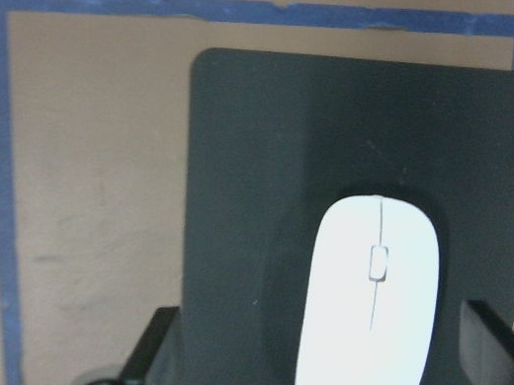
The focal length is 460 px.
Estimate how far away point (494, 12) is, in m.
0.205
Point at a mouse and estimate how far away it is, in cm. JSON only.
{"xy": [374, 273], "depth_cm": 19.8}
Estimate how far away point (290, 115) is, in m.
0.210
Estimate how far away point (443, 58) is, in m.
0.208
